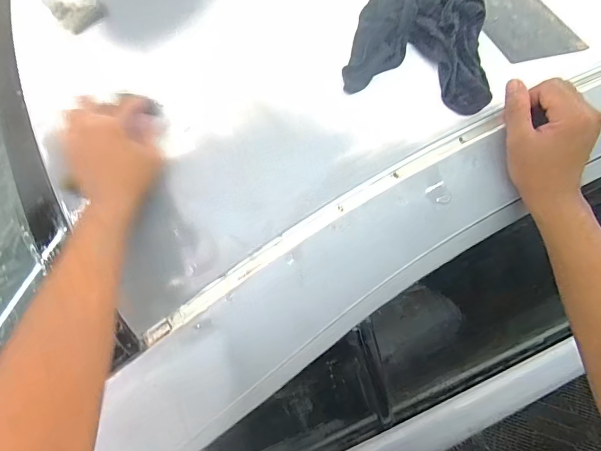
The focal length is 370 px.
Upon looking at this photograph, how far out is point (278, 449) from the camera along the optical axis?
20.19 inches

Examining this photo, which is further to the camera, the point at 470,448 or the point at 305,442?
the point at 470,448

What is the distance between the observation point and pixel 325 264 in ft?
1.31

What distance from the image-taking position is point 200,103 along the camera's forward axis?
0.47 m

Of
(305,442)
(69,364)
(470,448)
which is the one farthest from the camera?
(470,448)

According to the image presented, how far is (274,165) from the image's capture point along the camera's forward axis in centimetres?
42.0

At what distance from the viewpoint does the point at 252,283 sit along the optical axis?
15.17 inches

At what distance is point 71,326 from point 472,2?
54.0cm

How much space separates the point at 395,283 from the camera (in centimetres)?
40.9

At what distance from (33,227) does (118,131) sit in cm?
19.8

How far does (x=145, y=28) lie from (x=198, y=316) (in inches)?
17.06

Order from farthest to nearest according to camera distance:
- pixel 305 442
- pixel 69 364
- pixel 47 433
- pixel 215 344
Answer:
1. pixel 305 442
2. pixel 215 344
3. pixel 69 364
4. pixel 47 433

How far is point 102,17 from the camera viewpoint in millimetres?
568

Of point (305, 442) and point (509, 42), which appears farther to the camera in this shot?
point (305, 442)

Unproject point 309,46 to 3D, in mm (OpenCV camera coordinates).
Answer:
(11, -223, 473)

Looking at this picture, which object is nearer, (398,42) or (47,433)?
(47,433)

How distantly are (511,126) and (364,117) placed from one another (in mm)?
147

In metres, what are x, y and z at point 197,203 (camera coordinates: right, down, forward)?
(-0.119, -0.025, 0.423)

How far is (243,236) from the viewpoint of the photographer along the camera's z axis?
0.41 metres

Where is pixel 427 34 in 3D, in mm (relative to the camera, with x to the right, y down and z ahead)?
(148, -222, 446)

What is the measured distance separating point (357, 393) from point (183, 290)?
27.4 centimetres

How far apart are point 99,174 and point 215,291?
17.3 cm

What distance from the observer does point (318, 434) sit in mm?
523
